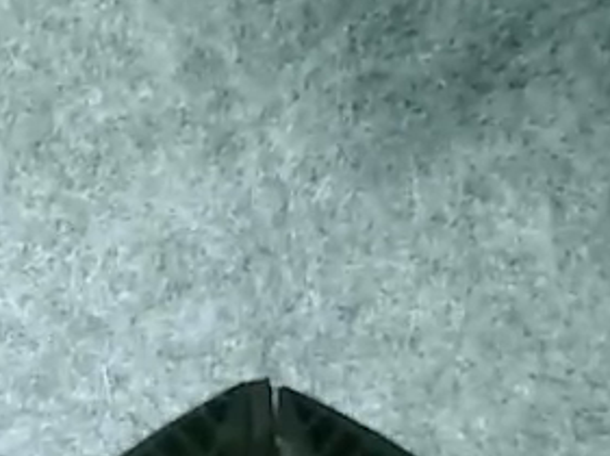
Along the viewing direction, how far away is the spot at pixel 493,404? Give it in inches. Round it. Number only.
=> 7
Camera-to-spot at pixel 415,46 range? Give it in inches. Round it. Number only.
=> 6
What depth does the camera see the spot at pixel 140,118 at? Give it in inches. Round it. Number only.
=> 7
Is the separation between the spot at pixel 396,220 and the camera under 5 inches?
=> no
What's the camera's distance to the spot at pixel 224,53? Give it in inches. Round it. Number only.
=> 6
what is distance of the spot at pixel 315,407 to the camera
Give it in inches. Round it. Number only.
=> 5
